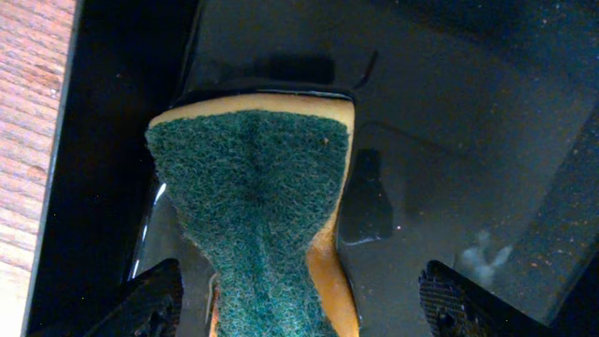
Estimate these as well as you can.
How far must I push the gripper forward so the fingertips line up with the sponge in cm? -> The gripper's remaining advance to be level with the sponge is 0.6 centimetres.
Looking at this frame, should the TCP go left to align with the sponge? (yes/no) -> Yes
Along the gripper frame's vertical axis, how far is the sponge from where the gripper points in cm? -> Seen from the wrist camera, the sponge sits off the gripper axis vertically, at 4.0 centimetres up.
